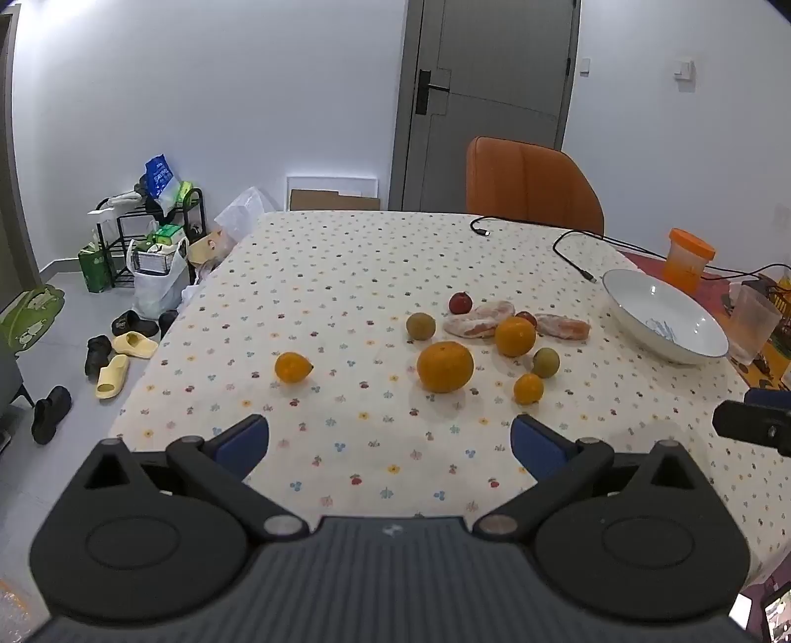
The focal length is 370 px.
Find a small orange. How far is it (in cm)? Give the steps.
Position in the image: (514, 336)
Edges: (515, 316), (515, 357)
Apparent span = 357 - 316 = 41 px
Physical span ~ 3.7 cm
Distance = focal length * physical span / apparent span = 370 * 3.7 / 41 = 33.4 cm
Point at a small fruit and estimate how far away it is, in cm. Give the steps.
Position in the image: (292, 367)
Edges: (279, 355), (303, 379)
Apparent span = sqrt((303 - 279)**2 + (379 - 355)**2) = 34 px
Physical span ~ 2.6 cm
Distance = focal length * physical span / apparent span = 370 * 2.6 / 34 = 28.3 cm
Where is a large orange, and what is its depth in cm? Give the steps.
Position in the image: (446, 365)
Edges: (419, 375), (472, 357)
Apparent span = sqrt((472 - 419)**2 + (375 - 357)**2) = 56 px
Physical span ~ 4.3 cm
Distance = focal length * physical span / apparent span = 370 * 4.3 / 56 = 28.4 cm
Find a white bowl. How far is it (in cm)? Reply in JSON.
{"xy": [666, 320], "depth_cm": 42.0}
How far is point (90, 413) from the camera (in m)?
1.011
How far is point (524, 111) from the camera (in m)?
1.532
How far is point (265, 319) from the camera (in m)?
0.348
